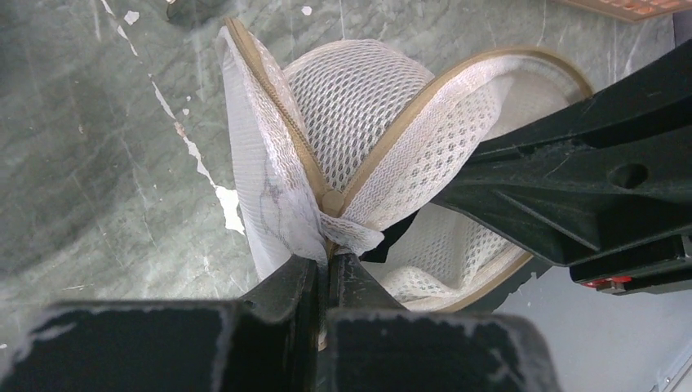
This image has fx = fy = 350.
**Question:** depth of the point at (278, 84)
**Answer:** Roughly 11.9 centimetres

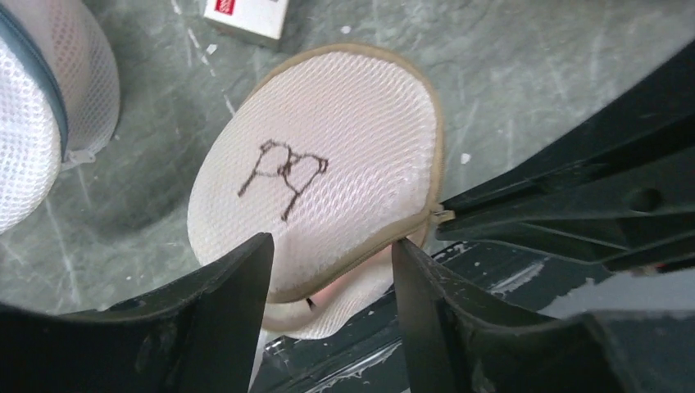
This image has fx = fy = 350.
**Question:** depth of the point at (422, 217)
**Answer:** Roughly 15.7 centimetres

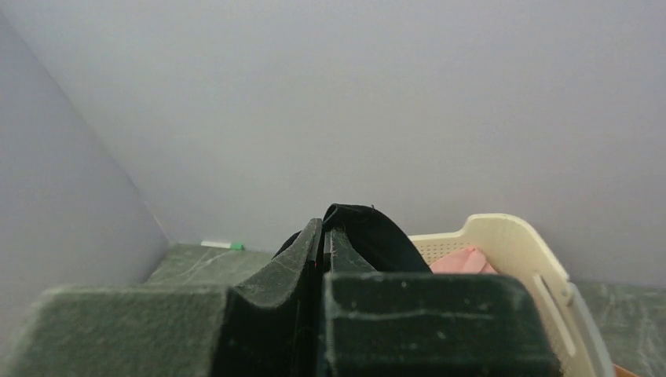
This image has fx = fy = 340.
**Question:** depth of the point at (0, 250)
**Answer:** Roughly 56.5 centimetres

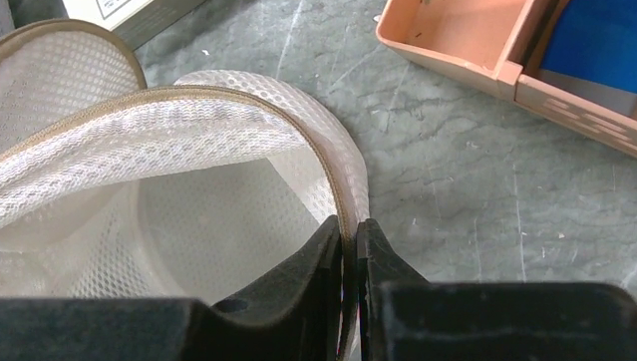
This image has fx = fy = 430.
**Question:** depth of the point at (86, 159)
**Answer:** Roughly 16.5 centimetres

